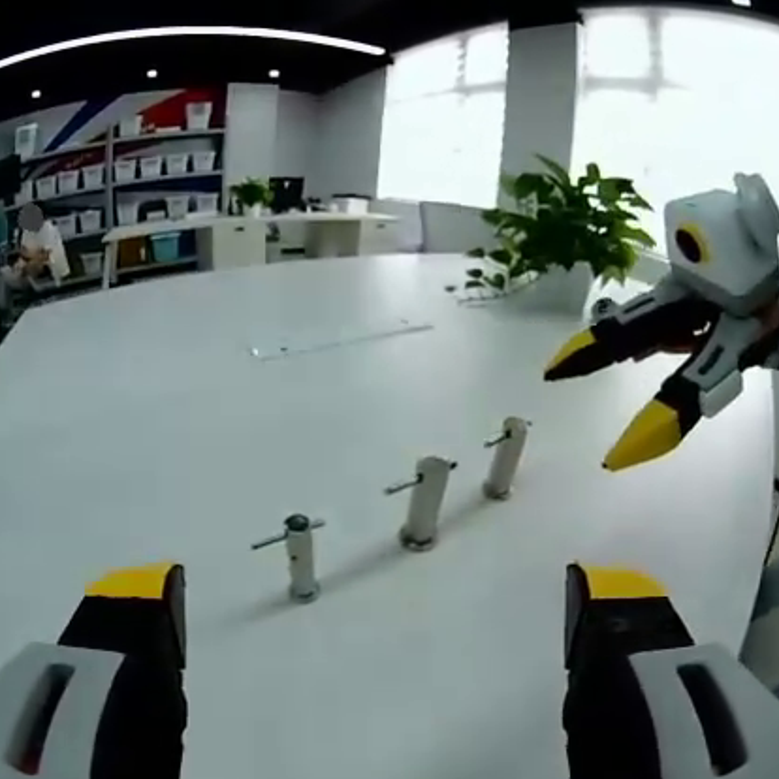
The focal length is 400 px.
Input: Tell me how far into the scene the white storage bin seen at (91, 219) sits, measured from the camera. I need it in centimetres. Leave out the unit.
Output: 355.1
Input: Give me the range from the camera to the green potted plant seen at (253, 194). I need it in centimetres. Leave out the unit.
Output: 290.2
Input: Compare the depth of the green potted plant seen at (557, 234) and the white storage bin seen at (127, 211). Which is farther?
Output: white storage bin
